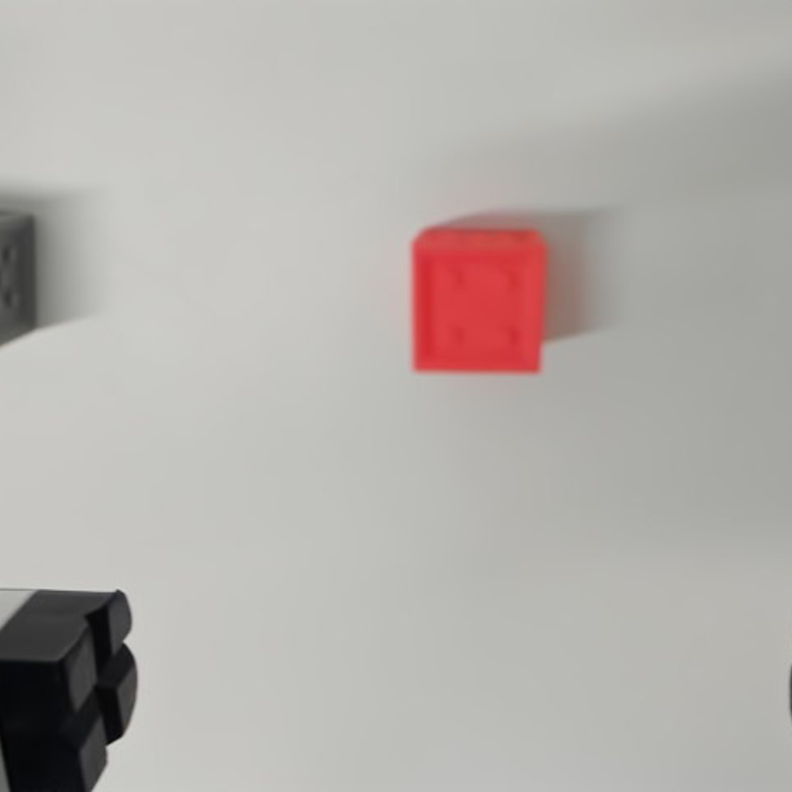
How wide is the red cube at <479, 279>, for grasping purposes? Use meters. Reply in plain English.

A grasp on the red cube at <479, 279> requires a jaw opening of about 0.053 m.

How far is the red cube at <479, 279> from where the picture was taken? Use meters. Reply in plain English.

The red cube at <479, 279> sits 0.339 m from the camera.

